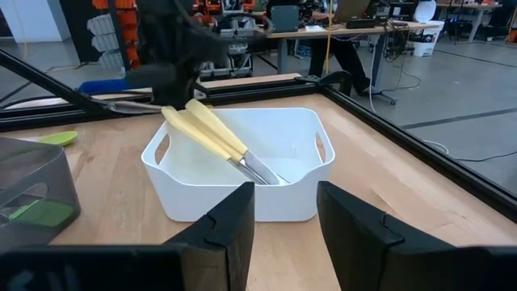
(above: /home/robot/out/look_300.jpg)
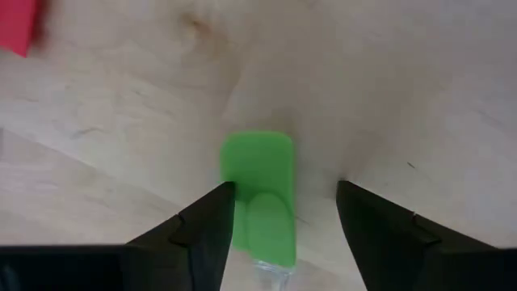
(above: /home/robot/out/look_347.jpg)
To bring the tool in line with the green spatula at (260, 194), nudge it left.
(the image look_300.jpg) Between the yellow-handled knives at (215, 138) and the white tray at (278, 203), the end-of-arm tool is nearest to the white tray.
